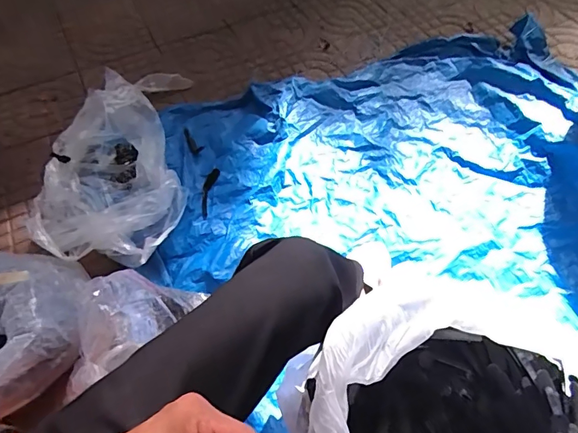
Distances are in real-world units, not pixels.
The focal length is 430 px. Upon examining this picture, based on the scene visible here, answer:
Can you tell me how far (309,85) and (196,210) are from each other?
491 mm

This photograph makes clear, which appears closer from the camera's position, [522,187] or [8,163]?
[522,187]

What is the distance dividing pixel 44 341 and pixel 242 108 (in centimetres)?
75.5

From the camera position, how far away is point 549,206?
0.968 metres

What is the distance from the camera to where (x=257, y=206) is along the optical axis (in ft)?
3.240

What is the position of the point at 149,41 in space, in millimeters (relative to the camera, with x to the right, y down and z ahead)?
(-516, -648, 1586)

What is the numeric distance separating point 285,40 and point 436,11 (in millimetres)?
565

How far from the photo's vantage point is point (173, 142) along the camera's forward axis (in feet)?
3.695

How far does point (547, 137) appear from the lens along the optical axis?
1.026 m

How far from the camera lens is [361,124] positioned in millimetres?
1152

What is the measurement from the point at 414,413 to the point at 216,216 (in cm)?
66.7

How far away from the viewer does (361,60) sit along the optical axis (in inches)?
52.40

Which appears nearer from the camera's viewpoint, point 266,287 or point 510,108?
point 266,287

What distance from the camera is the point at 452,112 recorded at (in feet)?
3.856

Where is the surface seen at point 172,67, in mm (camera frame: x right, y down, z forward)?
(-355, -453, 1304)

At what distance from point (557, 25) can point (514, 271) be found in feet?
3.352

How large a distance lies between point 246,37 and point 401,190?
711 mm

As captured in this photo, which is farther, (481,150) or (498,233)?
(481,150)

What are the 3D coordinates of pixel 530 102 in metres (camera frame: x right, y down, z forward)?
(0.631, -0.299, 1.118)

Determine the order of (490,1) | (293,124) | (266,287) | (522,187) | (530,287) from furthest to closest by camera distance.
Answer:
(490,1), (293,124), (522,187), (530,287), (266,287)

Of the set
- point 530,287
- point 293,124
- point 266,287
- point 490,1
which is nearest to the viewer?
point 266,287

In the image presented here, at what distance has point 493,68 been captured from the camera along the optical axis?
1208 millimetres

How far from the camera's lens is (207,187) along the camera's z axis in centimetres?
103.1
